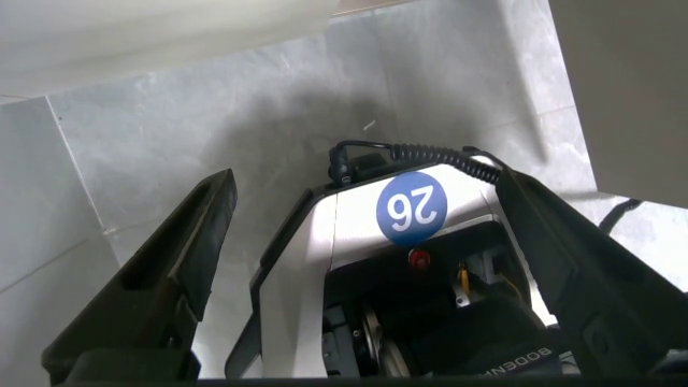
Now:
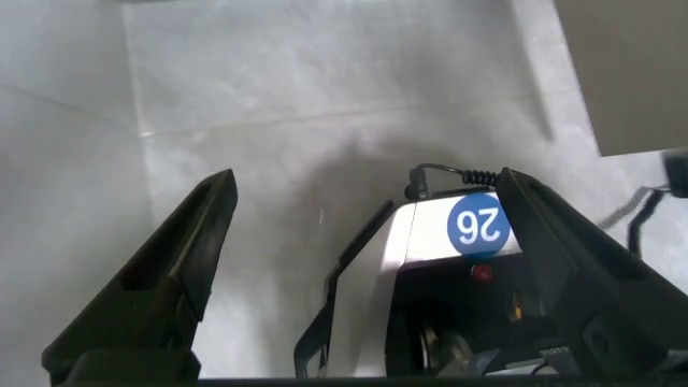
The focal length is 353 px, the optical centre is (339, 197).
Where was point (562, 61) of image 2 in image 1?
[557, 75]
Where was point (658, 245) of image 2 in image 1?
[638, 245]
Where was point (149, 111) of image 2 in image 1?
[107, 203]
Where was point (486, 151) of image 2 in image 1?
hidden
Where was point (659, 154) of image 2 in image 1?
hidden
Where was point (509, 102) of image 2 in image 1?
[503, 129]
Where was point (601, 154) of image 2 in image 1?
[599, 188]
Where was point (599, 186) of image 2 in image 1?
[589, 200]
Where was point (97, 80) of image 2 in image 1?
[39, 211]
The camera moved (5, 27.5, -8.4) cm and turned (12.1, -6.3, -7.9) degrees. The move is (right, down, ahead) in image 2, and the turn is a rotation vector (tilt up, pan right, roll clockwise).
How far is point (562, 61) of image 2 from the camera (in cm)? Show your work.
In image 1: (557, 75)
Lens distortion: small
Without the rotation = (557, 75) rotated by (-12.1, 6.3, 7.9) degrees = (614, 182)
Shift in y = 182 - 61 = 121 px
Pixels from centre = 182 - 197 = -15 px
Depth = (focal length * move down - pixels from centre * move ahead) / shift = (353 * 27.5 - (-15) * (-8.4)) / 121 = (9707.5 - 126) / 121 = 9581.5 / 121 = 79.2 cm
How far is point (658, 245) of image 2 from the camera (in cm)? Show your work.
In image 1: (638, 245)
Lens distortion: small
Without the rotation = (638, 245) rotated by (-12.1, 6.3, 7.9) degrees = (720, 387)
Shift in y = 387 - 245 = 142 px
Pixels from centre = 387 - 197 = 190 px
Depth = (focal length * move down - pixels from centre * move ahead) / shift = (353 * 27.5 - 190 * (-8.4)) / 142 = (9707.5 - (-1596)) / 142 = 11303.5 / 142 = 79.6 cm
